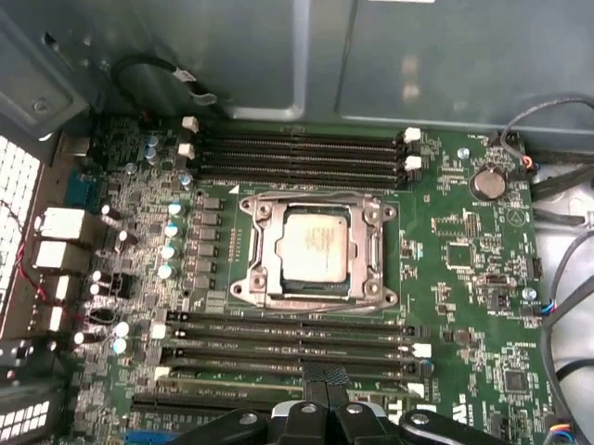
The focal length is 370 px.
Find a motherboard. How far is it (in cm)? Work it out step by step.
Pixel: (271, 247)
Edge pixels: (87, 280), (539, 286)
Size in pixels = √((539 - 87)² + (286 - 280)²) = 452 px
Actual size ≈ 28.5 cm
Distance from the camera = focal length × actual size / size in pixels = 370 × 28.5 / 452 = 23.3 cm
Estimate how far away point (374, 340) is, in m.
0.216
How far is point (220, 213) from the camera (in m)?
0.242
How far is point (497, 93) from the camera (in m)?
0.218
